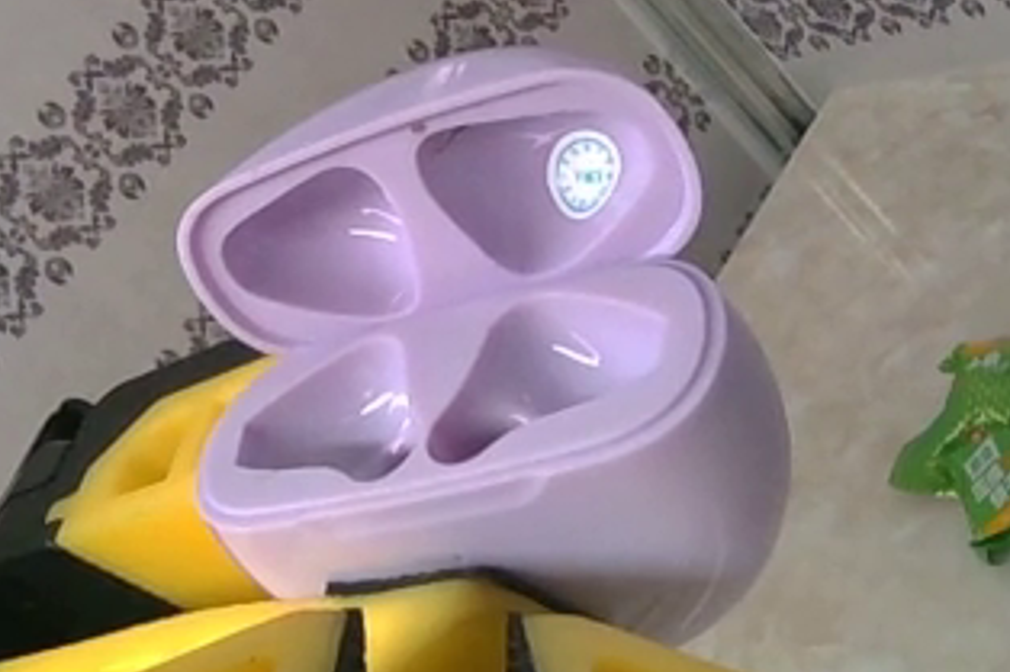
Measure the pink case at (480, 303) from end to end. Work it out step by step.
True span ≈ 4.1 cm
Edges: (460, 59), (502, 569)
Apparent span = √((502 - 460)² + (569 - 59)²) = 512 px
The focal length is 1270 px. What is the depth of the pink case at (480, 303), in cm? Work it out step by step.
Distance = focal length × true span / apparent span = 1270 × 4.1 / 512 = 10.2 cm
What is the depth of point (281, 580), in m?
0.107
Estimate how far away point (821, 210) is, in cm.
76.8
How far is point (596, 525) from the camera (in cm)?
9.3
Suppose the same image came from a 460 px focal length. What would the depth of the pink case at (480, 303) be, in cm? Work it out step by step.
Distance = focal length × true span / apparent span = 460 × 4.1 / 512 = 3.7 cm
